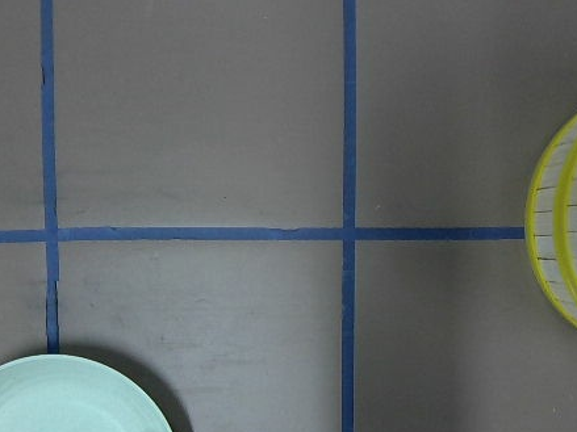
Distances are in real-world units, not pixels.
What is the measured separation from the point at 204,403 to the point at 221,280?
103mm

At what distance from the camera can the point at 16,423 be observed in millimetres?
499

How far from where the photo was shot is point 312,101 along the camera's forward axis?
1.623ft

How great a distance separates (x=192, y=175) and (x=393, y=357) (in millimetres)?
222

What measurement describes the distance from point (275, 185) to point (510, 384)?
253 millimetres

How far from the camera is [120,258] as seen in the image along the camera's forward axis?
500mm

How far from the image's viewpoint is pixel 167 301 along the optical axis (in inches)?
19.61

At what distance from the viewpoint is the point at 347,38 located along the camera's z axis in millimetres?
494

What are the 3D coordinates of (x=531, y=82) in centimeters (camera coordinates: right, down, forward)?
(19.6, -10.8, 48.7)

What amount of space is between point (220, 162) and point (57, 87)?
0.143m

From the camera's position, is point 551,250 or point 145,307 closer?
point 551,250

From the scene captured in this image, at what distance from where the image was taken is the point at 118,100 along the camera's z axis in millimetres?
501

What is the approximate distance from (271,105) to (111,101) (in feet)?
0.422

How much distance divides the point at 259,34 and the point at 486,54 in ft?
0.601

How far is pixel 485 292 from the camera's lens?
488 mm

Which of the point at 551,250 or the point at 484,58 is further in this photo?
the point at 484,58

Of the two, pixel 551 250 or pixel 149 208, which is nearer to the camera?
pixel 551 250

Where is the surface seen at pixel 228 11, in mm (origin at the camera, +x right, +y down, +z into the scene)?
(-48, -163, 498)

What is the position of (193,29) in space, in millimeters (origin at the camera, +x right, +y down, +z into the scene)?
(-75, -149, 499)

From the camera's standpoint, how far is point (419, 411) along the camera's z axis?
1.606 feet

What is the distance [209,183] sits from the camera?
497 millimetres
